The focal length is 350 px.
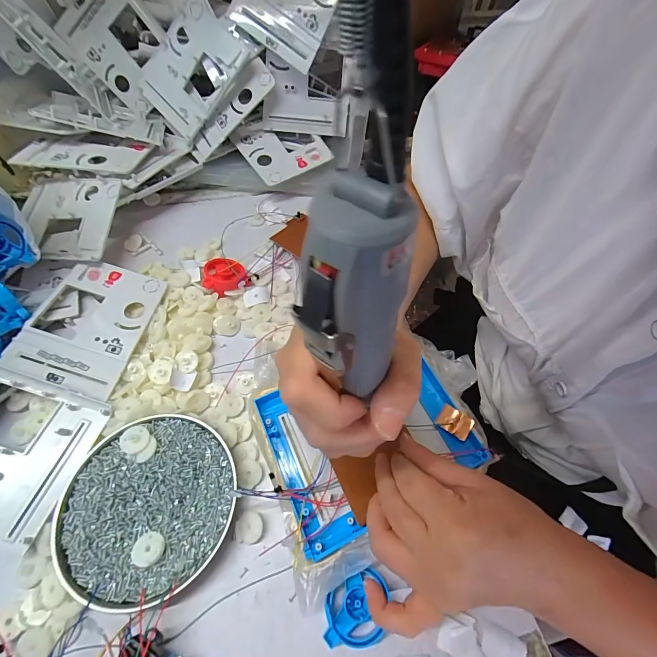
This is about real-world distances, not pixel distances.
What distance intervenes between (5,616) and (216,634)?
0.153 meters

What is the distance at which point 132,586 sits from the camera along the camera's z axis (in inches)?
10.69

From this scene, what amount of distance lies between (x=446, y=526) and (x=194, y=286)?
0.348 metres

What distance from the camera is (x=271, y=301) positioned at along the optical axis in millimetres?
416

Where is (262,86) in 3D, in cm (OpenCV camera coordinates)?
(-9.0, -33.1, 46.3)

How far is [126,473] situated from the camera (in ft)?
1.002

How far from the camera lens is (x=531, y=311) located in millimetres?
275

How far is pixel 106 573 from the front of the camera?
27.5 centimetres

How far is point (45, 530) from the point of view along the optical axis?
0.294 metres

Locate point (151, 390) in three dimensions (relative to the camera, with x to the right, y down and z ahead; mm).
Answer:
(-171, 59, 346)

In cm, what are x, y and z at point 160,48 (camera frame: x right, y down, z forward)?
(-23.3, -39.1, 47.4)

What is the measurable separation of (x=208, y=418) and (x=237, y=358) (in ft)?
0.228

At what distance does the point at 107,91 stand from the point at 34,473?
53.1 centimetres

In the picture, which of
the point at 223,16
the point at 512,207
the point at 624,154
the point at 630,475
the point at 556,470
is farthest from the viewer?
the point at 223,16

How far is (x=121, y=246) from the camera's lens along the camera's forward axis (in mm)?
455

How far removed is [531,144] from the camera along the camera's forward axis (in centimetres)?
24.7

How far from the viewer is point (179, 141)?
19.56 inches

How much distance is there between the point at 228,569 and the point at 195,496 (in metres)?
0.063

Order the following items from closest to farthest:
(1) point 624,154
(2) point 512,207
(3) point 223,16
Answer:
(1) point 624,154 → (2) point 512,207 → (3) point 223,16

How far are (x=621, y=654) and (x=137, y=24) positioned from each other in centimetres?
81.3

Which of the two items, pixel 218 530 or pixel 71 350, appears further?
pixel 71 350

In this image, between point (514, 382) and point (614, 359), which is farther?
point (514, 382)
